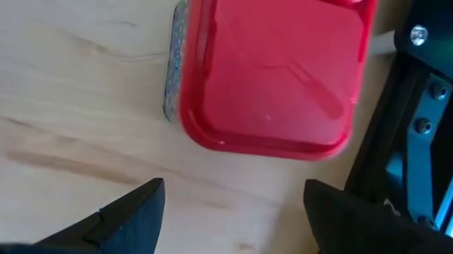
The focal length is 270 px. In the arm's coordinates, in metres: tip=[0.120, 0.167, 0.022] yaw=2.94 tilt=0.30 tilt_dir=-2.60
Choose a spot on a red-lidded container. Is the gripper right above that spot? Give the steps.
Red-lidded container: at (266, 61)
Going straight down, the gripper lands at: (215, 168)
Error right in the picture ≈ -0.008 m (measured in the arm's xy plane; from this camera angle, the point appears right of the landing spot)
Error up in the picture ≈ 0.044 m
Picture right, in the arm's axes = (cos(yaw), sin(yaw)) = (cos(2.94), sin(2.94)) = (-0.980, 0.200)
Picture up, in the arm's axes = (-sin(yaw), cos(yaw)) = (-0.200, -0.980)
Move = error right * picture right + error up * picture up = -0.008 * (-0.980, 0.200) + 0.044 * (-0.200, -0.980) = (-0.001, -0.045) m
New position = tip + move = (0.120, 0.167) + (-0.001, -0.045) = (0.119, 0.122) m
Length of the move = sqrt((-0.001)^2 + (-0.045)^2) = 0.045 m
Lined up (within 0.02 m)? 0.045 >= 0.02, so no
